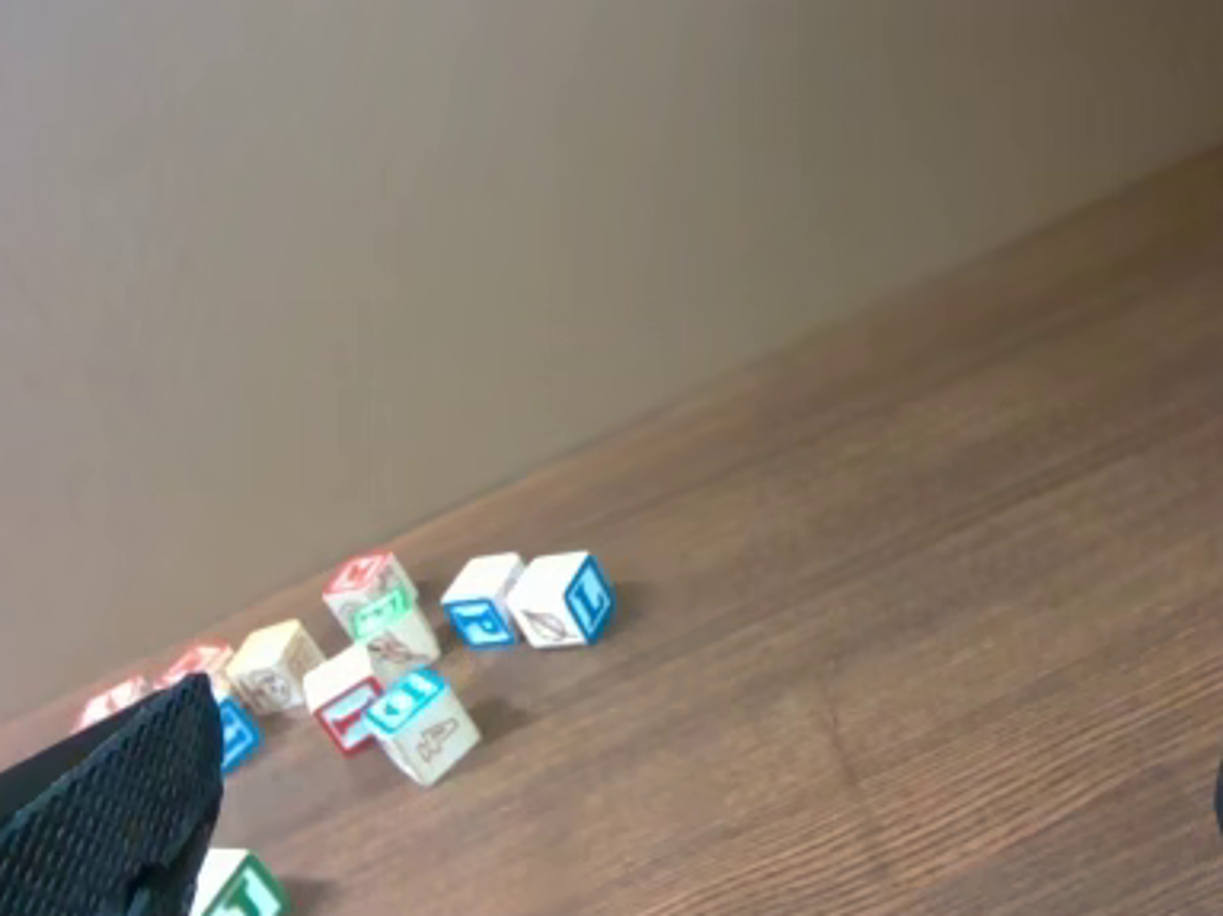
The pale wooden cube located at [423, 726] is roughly 4.0 cm across.
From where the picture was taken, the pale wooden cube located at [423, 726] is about 41.0 cm away.
